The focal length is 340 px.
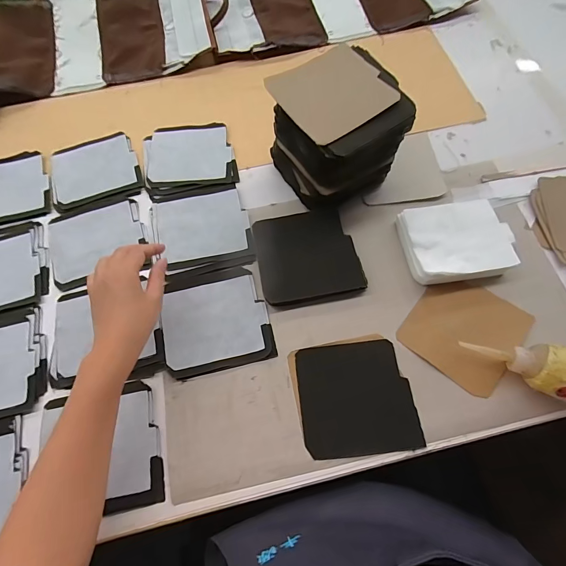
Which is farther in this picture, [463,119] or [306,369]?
[463,119]

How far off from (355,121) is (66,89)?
558mm

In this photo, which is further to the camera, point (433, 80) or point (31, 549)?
point (433, 80)

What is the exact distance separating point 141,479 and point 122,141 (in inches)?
20.24

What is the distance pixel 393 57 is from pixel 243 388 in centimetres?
65.1

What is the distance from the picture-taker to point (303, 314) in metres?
0.457

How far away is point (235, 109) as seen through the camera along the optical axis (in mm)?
618

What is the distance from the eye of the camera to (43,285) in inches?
18.98

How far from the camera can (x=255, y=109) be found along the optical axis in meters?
0.612

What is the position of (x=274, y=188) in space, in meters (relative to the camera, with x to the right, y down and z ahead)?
(-0.013, -0.147, 0.530)

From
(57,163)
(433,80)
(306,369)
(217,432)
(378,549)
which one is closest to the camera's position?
(378,549)

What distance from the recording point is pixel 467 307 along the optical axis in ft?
1.463

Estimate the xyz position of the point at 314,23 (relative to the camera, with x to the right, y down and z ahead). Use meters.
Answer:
(0.062, -0.502, 0.655)

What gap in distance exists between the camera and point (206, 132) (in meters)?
0.572

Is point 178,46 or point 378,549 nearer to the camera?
point 378,549

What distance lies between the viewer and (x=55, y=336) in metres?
0.458

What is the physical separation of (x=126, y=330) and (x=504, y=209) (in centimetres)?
54.8

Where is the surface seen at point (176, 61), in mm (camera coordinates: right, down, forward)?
(-195, -409, 623)

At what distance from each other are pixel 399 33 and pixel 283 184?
1.317 feet

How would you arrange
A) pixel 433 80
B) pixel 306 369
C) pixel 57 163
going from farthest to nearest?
pixel 433 80 > pixel 57 163 > pixel 306 369

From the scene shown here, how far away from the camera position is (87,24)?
2.181ft

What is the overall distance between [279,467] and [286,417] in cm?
5.4

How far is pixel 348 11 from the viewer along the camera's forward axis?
0.669m
